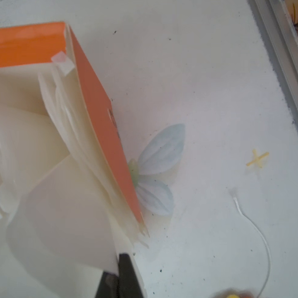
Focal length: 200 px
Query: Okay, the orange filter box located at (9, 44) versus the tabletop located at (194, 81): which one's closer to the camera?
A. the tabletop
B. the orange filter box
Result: B
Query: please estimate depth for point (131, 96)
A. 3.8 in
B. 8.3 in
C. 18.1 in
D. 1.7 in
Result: B
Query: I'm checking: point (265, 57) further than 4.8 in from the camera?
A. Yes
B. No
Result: A
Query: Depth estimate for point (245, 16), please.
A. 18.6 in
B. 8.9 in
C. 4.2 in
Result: B
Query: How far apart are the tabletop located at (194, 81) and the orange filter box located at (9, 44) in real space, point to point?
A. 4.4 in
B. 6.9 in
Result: B
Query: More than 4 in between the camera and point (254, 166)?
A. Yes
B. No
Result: A
